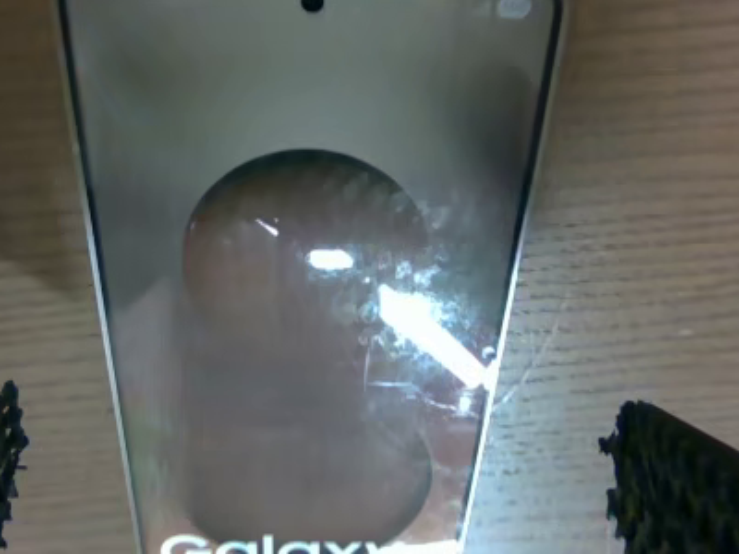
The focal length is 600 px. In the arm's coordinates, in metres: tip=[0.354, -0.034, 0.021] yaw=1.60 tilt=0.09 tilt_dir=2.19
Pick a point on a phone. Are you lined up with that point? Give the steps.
Phone: at (309, 98)
Going straight down, the gripper lands at: (315, 353)
Error right in the image ≈ -0.001 m
Error up in the image ≈ 0.049 m
Image right, in the arm's axes = (cos(yaw), sin(yaw)) = (cos(1.60), sin(1.60)) = (-0.029, 1.000)
Image up, in the arm's axes = (-sin(yaw), cos(yaw)) = (-1.000, -0.029)
Move = error right · image right + error up · image up = -0.001 · (-0.029, 1.000) + 0.049 · (-1.000, -0.029) = (-0.049, -0.002) m
Goal = tip + move = (0.354, -0.034) + (-0.049, -0.002) = (0.305, -0.036) m
Distance to move = √((-0.049)² + (-0.002)²) = 0.049 m
Lined up (within 0.02 m)? 0.049 ≥ 0.02, so no
